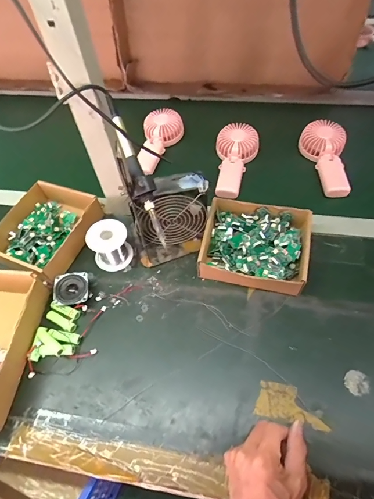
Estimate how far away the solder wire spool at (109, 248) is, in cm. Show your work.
Opposite edges: (101, 219), (117, 271)
Real size ~ 9.2 cm
Size in the image = sqrt((117 - 101)**2 + (271 - 219)**2) = 54 px
Focal length ~ 330 px
Distance from the camera = focal length * real size / size in the image = 330 * 9.2 / 54 = 56.2 cm
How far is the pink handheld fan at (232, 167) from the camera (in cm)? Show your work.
Opposite edges: (236, 122), (234, 199)
Real size ~ 15.8 cm
Size in the image = sqrt((236 - 234)**2 + (199 - 122)**2) = 77 px
Distance from the camera = focal length * real size / size in the image = 330 * 15.8 / 77 = 67.7 cm
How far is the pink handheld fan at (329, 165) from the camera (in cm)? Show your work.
Opposite edges: (321, 119), (327, 197)
Real size ~ 15.7 cm
Size in the image = sqrt((327 - 321)**2 + (197 - 119)**2) = 78 px
Distance from the camera = focal length * real size / size in the image = 330 * 15.7 / 78 = 66.4 cm
